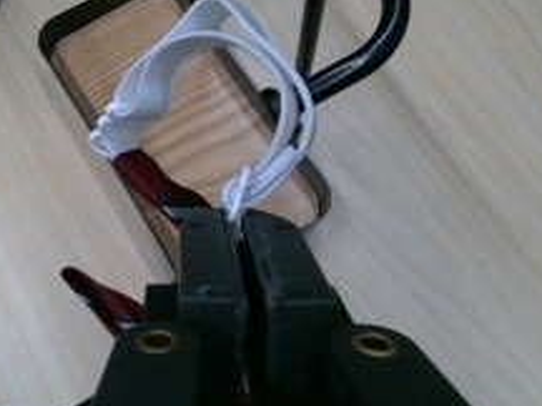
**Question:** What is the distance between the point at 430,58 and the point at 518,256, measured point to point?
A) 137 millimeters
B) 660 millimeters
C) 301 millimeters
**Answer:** A

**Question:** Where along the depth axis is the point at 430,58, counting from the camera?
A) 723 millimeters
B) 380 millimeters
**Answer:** B

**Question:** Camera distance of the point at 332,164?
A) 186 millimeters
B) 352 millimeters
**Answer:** B

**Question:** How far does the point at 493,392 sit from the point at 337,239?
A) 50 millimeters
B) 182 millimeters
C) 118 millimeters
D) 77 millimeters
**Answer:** C

